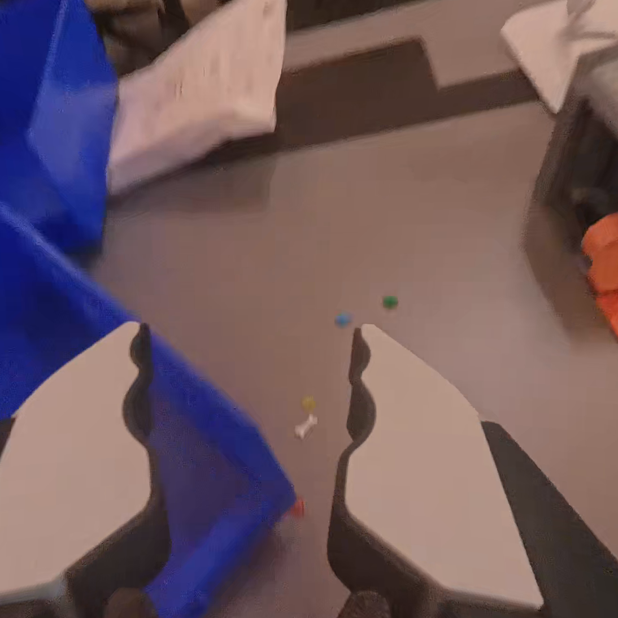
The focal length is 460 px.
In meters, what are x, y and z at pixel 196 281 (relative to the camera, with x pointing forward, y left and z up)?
(0.361, 0.093, 0.020)

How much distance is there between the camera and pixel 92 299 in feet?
0.79

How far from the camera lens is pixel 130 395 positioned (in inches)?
3.56

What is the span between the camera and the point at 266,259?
36.3cm

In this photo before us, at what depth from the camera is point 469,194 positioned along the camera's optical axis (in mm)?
369

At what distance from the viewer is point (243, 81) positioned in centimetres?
40.6

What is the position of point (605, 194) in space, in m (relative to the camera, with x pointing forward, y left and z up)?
(0.320, -0.181, 0.068)

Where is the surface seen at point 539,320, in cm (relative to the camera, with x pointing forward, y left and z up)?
(30.0, -13.8, -1.0)

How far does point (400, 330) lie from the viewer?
0.31 m

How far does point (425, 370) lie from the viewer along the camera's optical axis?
10.9cm

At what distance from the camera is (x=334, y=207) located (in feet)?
1.26

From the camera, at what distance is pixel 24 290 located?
0.34 m
